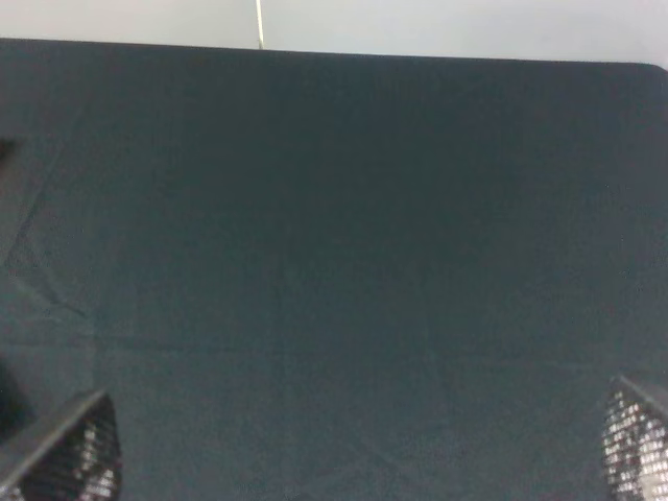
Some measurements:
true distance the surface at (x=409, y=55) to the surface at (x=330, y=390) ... 38.2 cm
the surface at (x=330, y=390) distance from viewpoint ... 39.0 cm
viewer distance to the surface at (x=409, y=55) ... 63.8 cm
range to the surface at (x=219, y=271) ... 44.8 cm
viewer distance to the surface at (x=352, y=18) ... 61.2 cm
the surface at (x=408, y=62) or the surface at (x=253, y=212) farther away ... the surface at (x=408, y=62)
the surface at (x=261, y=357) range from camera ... 40.4 cm
